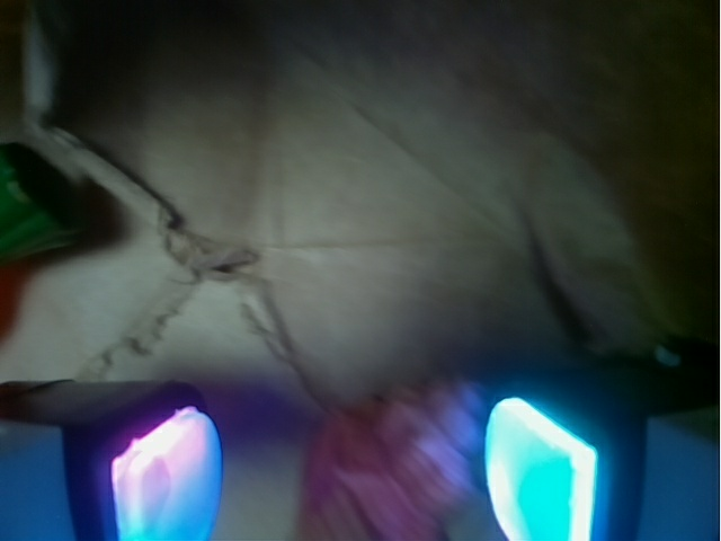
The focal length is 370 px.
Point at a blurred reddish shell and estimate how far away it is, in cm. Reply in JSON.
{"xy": [389, 468], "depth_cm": 8.4}
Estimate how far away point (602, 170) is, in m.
0.088
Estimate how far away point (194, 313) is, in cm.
8.6
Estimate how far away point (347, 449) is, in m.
0.084
